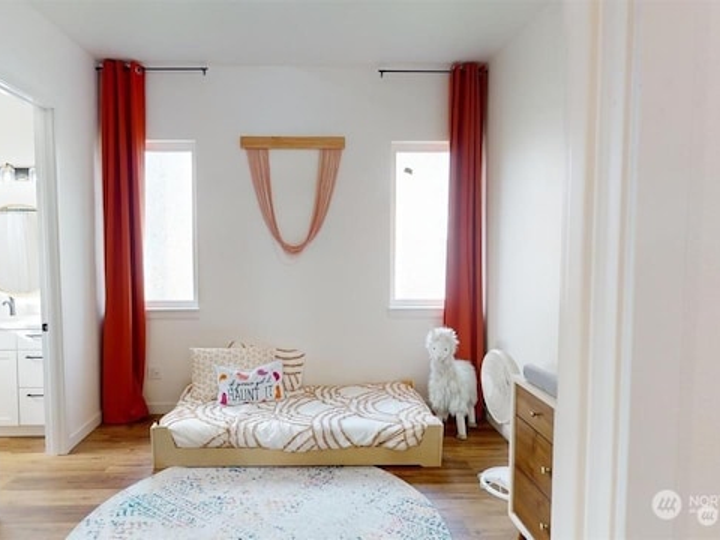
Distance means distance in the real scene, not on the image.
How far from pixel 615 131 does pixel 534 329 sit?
2.63 metres

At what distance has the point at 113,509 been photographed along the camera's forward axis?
2231 millimetres

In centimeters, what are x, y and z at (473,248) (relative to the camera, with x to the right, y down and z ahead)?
(90, -18, 363)

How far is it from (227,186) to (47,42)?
1489 millimetres

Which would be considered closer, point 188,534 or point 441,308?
point 188,534

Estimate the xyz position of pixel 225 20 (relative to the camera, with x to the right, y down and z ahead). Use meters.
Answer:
(-0.87, -1.61, 2.75)

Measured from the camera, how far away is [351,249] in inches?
144

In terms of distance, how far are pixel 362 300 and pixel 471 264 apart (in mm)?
933

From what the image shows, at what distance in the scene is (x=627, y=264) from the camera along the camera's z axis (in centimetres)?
49

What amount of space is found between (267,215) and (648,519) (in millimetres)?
3299

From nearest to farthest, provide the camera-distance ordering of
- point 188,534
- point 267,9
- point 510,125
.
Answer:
point 188,534
point 267,9
point 510,125

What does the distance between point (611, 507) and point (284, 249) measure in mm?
3241

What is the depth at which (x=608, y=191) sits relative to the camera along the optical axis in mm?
501

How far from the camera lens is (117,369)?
10.7ft

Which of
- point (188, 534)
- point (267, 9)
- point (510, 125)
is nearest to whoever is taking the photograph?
point (188, 534)

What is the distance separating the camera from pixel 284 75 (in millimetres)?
3509

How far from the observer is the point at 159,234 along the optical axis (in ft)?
11.6

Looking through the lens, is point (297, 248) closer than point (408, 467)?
No

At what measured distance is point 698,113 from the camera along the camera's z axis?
505 millimetres

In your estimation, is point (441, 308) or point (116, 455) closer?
point (116, 455)

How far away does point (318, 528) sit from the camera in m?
2.16

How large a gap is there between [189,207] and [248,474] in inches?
84.5

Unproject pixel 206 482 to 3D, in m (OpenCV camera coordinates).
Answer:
(-0.92, 1.26, 2.53)
